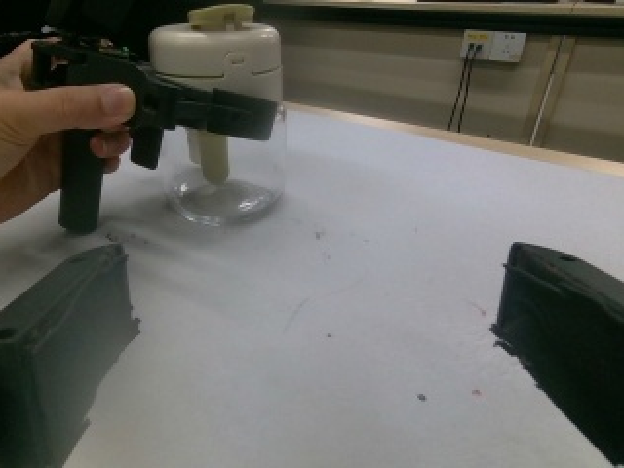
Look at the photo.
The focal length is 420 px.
Checking: how far is the spot at (541, 231) from my camera right now? Use cm. Digits only.
28.3

Checking: how far is the spot at (546, 135) from my camera right now? Use cm. Digits only.
136.6

Checking: how far is the spot at (133, 217) from my camera right now? Use cm. Digits only.
27.6

Checking: how far is the spot at (277, 123) from my camera right now? Use cm. Digits only.
25.9

Checking: how far is the spot at (24, 137) from my camera right now? Use cm. Digits only.
18.3

